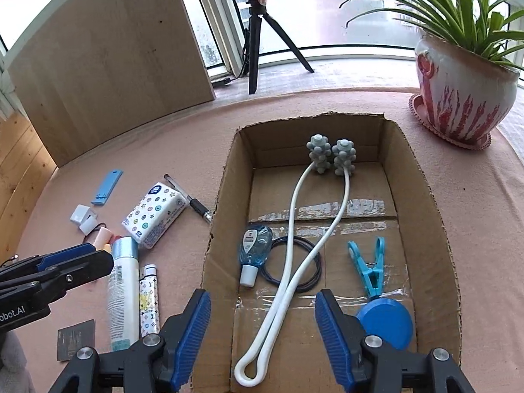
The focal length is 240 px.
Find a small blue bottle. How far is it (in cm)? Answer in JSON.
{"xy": [255, 249], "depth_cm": 20.8}
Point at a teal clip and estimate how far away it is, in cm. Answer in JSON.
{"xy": [371, 277], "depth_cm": 18.2}
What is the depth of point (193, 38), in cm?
32.6
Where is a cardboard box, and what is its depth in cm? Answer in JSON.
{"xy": [390, 197], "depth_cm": 22.1}
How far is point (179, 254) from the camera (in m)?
0.254
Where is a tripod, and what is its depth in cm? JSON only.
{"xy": [280, 33], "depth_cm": 34.0}
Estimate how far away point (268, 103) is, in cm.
37.1
